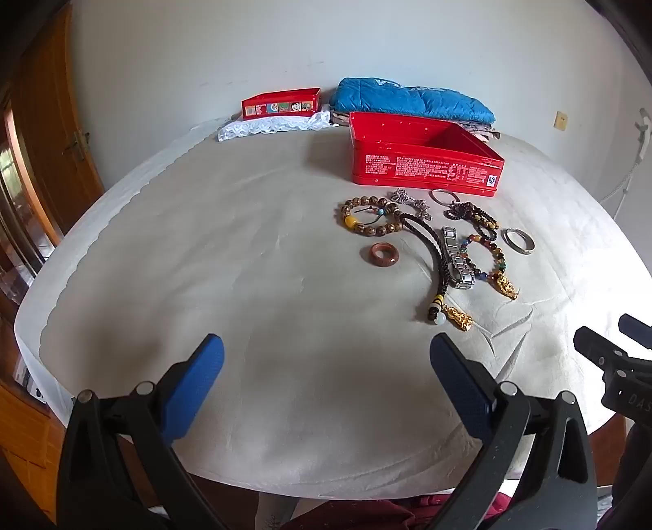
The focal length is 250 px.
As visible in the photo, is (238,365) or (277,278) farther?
(277,278)

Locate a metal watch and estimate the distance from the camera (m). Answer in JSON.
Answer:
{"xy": [459, 261], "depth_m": 0.232}

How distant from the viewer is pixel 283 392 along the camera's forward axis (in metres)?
0.16

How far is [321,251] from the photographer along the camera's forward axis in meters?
0.26

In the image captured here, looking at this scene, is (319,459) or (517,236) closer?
(319,459)

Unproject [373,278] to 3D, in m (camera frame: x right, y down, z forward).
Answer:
(0.043, 0.009, 0.230)

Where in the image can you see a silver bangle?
(520, 241)

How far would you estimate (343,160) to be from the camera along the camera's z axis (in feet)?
1.38

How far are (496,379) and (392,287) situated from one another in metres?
0.12

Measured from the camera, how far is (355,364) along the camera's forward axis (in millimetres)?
174

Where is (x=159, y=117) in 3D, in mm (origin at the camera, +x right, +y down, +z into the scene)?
(-770, -694, 798)

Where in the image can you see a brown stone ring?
(382, 256)

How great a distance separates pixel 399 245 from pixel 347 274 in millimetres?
72

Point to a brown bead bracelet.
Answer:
(369, 216)

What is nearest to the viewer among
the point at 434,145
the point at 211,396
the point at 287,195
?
the point at 211,396

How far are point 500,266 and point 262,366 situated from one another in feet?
0.85

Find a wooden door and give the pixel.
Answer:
(45,135)

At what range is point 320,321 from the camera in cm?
20.2

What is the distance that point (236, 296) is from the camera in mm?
220

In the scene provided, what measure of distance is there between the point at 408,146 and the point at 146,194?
1.588 ft

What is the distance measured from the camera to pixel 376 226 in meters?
0.28

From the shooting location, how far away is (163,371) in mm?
165
